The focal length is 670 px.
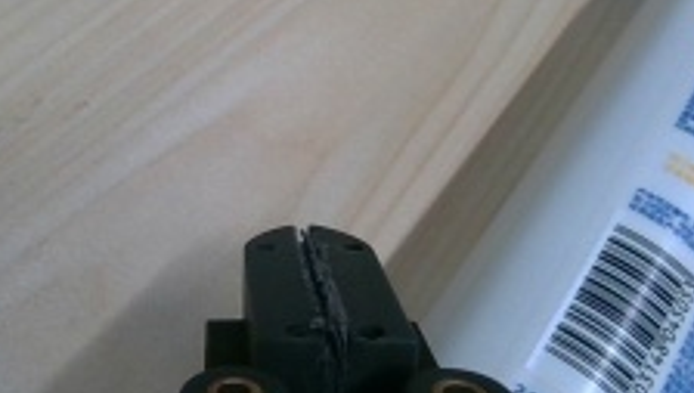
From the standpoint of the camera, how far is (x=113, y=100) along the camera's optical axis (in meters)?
0.13

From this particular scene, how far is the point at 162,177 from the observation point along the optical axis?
0.13m

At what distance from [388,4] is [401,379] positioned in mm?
111

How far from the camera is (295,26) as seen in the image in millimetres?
156

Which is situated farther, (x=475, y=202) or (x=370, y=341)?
(x=475, y=202)

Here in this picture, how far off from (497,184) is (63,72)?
3.74 inches

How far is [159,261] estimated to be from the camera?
0.12 meters

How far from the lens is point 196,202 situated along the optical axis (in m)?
0.13

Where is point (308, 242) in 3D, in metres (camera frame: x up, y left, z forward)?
(-0.007, 0.006, 0.099)

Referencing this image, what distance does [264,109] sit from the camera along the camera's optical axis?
0.14 m

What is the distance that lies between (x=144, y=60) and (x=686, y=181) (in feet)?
0.34

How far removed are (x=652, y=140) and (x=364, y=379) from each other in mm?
77

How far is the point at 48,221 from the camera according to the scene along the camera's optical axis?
11.9cm

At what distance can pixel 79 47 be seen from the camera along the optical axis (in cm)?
13.7

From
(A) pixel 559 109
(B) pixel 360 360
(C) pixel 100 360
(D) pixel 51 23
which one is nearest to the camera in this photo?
(B) pixel 360 360

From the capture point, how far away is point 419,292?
13.5cm

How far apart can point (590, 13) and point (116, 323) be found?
142 mm

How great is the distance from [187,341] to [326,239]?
0.122 feet

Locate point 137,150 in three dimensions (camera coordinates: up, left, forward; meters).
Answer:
(0.009, 0.042, 0.130)

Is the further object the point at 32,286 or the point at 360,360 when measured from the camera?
the point at 32,286

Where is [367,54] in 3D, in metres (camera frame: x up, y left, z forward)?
(0.032, -0.004, 0.158)

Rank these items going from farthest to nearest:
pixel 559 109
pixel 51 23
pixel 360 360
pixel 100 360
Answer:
pixel 559 109
pixel 51 23
pixel 100 360
pixel 360 360
